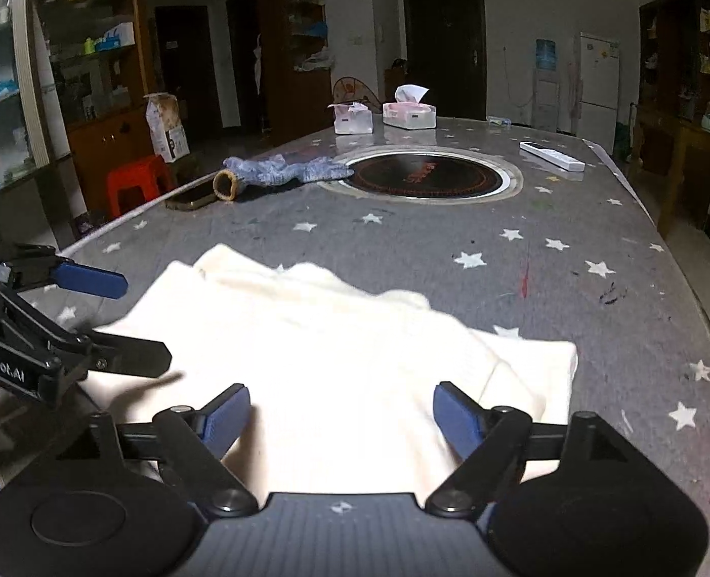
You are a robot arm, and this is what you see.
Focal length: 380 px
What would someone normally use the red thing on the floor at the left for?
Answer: Sitting on
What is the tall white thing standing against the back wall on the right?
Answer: It looks like a refrigerator.
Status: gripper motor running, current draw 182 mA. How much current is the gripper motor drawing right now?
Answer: The gripper motor is drawing 182 mA.
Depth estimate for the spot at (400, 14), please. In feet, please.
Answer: 12.8 ft.
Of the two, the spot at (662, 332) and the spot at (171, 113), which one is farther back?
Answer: The spot at (171, 113).
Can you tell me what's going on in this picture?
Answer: A robot gripper is over a cream-coloured cloth on a dark table patterned with white stars, with tissue packs and other household items further back in the room.
